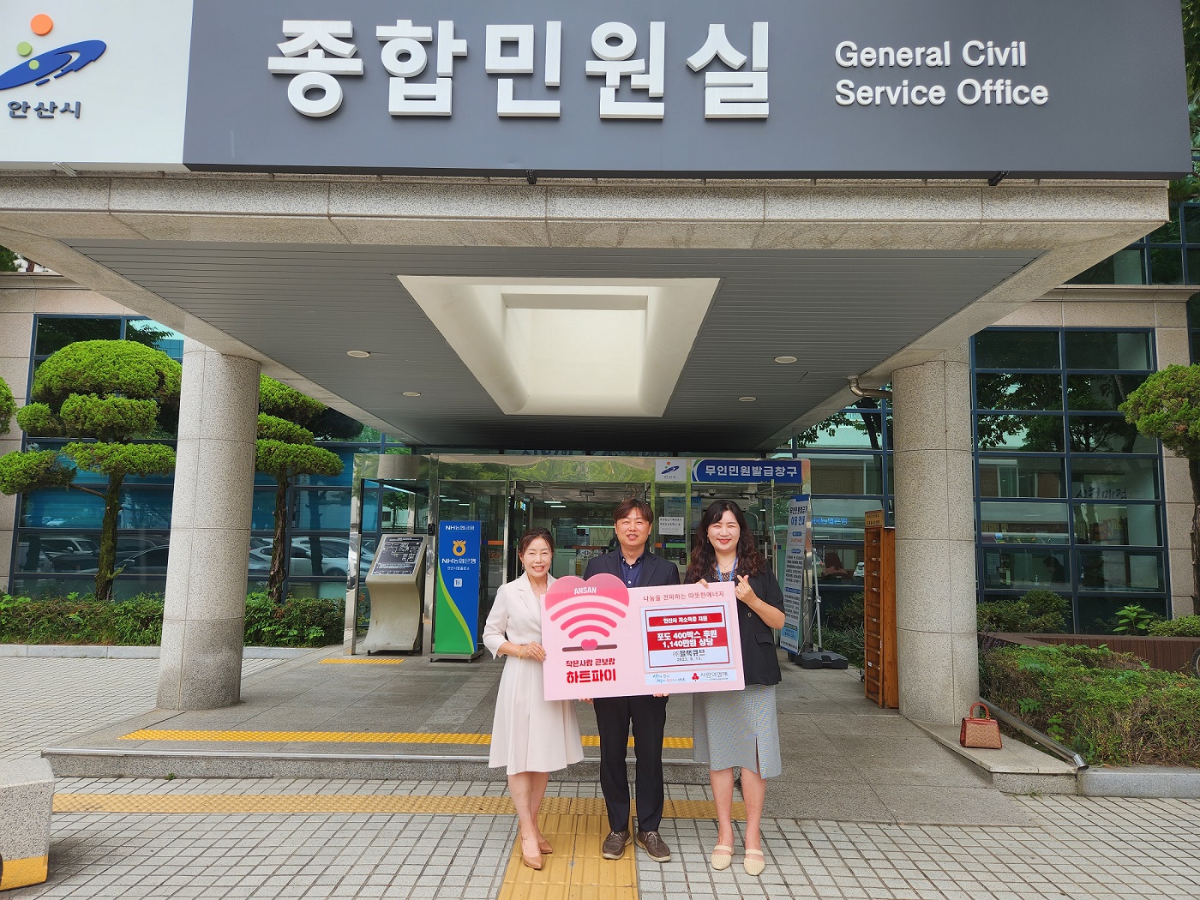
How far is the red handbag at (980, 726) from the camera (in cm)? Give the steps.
Endpoints: (980, 701), (980, 748)
Physical size ~ 33.2 cm
Size in the image = 748 - 701 = 47 px
Focal length ~ 800 px
Depth = focal length * physical size / size in the image = 800 * 33.2 / 47 = 565.1 cm
